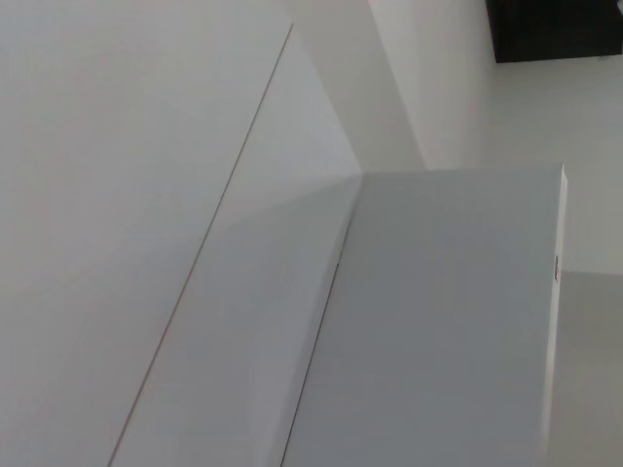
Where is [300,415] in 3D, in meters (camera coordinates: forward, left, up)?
(0.978, 0.008, -0.296)

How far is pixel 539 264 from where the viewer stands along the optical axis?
98.5cm

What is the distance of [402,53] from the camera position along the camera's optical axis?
1.511 metres

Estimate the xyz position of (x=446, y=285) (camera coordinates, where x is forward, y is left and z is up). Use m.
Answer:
(1.022, -0.243, -0.085)

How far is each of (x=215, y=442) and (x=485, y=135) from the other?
6.522ft

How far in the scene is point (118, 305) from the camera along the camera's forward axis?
0.627m

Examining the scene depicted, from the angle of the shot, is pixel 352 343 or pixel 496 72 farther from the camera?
pixel 496 72

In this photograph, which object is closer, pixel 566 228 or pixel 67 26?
pixel 67 26

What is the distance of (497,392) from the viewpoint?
2.927 feet

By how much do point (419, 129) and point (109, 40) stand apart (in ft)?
3.805

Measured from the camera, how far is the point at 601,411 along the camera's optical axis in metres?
1.834

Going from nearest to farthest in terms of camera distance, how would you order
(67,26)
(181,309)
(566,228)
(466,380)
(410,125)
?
(67,26), (181,309), (466,380), (410,125), (566,228)

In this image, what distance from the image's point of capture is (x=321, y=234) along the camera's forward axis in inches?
42.03

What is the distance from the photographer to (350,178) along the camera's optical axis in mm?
1186

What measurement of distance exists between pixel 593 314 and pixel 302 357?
1.375 meters

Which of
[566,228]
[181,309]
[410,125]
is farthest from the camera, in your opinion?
[566,228]

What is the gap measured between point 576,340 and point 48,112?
1.864 m

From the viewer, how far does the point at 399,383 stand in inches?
37.46

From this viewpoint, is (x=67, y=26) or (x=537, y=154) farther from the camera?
(x=537, y=154)

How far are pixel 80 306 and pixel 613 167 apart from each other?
7.093 ft

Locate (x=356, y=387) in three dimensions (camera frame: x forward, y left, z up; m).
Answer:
(0.973, -0.085, -0.248)

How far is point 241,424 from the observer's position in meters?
0.840

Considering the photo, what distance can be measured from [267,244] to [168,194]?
236 mm
